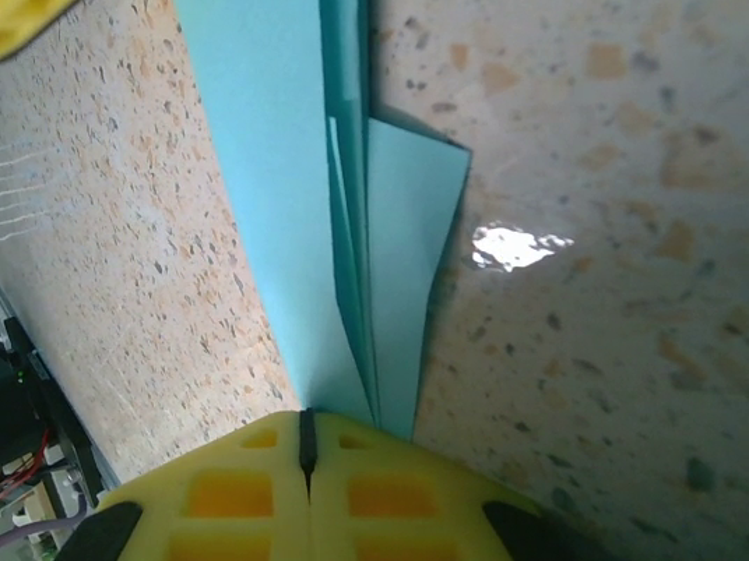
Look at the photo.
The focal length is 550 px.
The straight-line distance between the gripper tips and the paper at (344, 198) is 4.7 centimetres.
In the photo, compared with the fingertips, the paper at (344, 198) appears higher.
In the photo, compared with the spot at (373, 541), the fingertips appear higher.
